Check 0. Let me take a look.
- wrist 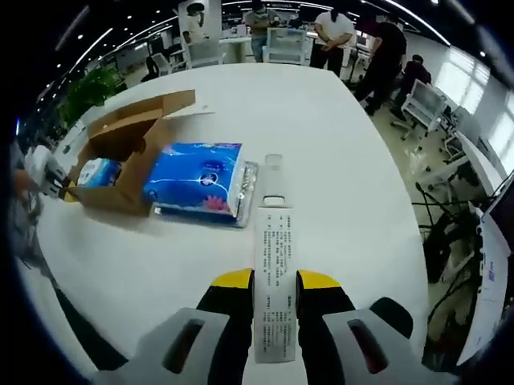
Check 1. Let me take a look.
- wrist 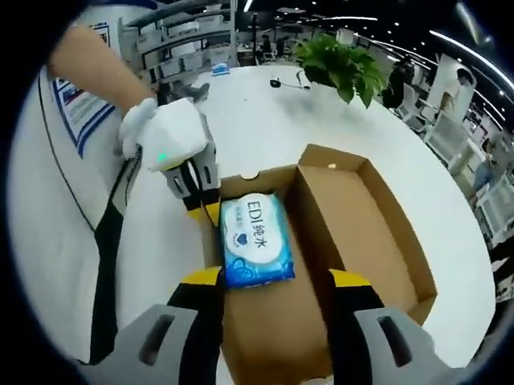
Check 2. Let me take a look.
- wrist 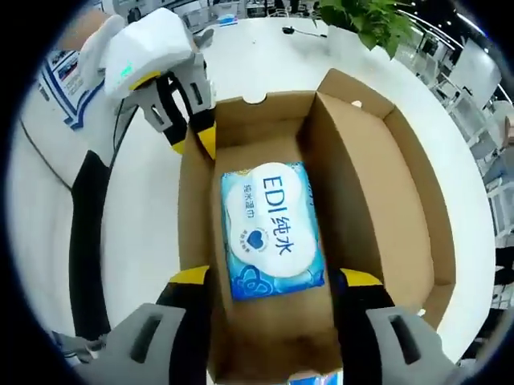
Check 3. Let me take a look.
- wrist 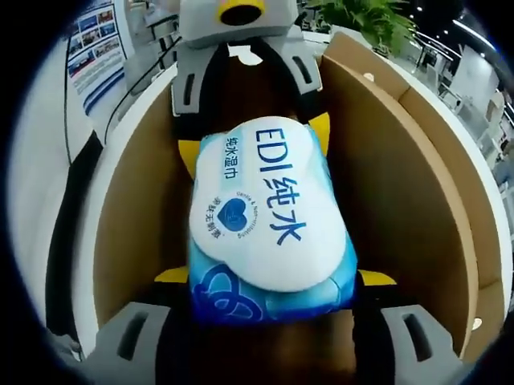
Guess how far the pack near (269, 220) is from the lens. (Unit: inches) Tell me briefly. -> Estimated at 2.9 in.
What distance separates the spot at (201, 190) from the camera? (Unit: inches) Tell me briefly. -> That's 3.4 in.
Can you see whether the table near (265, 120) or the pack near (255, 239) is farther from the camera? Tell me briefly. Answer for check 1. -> That's the table.
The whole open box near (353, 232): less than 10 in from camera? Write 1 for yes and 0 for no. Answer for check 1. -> 1
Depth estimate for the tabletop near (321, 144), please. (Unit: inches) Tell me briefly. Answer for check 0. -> Around 12.8 in.
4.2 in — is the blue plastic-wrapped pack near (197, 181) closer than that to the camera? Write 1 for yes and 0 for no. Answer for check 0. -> 0
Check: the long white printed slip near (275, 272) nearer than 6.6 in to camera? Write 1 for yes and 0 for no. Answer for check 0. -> 1
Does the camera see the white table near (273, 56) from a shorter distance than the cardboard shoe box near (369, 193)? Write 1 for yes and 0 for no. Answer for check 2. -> 0
